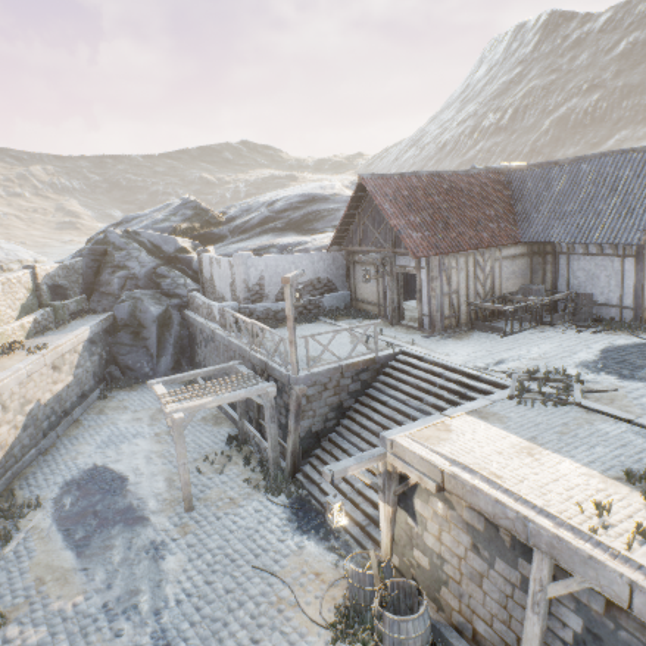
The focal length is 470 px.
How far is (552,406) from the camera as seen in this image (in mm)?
11058

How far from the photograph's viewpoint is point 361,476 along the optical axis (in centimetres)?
1001

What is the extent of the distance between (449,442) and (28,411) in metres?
15.2

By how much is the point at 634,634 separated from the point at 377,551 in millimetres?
5887

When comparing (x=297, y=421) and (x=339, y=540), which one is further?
(x=297, y=421)

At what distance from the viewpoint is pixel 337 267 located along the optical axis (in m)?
22.0

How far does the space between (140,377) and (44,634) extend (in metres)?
15.7

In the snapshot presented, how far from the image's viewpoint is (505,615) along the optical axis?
801cm

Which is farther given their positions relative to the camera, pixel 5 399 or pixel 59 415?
pixel 59 415

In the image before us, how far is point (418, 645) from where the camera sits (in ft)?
27.9

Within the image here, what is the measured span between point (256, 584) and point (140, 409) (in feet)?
40.6

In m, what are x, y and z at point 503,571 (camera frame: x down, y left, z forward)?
(4.02, -2.93, 8.01)

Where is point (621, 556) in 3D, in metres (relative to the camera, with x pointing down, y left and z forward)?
(3.02, -3.88, 6.43)

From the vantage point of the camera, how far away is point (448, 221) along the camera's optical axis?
17899 mm

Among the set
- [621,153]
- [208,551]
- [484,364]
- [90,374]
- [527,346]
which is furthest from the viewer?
[90,374]

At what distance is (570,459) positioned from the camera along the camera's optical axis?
29.1 feet

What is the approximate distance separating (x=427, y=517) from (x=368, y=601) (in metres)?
1.98

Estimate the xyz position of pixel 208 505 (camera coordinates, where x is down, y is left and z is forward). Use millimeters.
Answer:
(5226, 3333, 13809)

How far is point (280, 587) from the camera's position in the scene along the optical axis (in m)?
10.7

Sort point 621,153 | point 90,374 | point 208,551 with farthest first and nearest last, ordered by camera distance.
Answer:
1. point 90,374
2. point 621,153
3. point 208,551

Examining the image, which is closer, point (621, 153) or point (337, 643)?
point (337, 643)

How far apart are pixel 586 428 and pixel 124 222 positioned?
34696mm

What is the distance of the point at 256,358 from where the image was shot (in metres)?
16.5
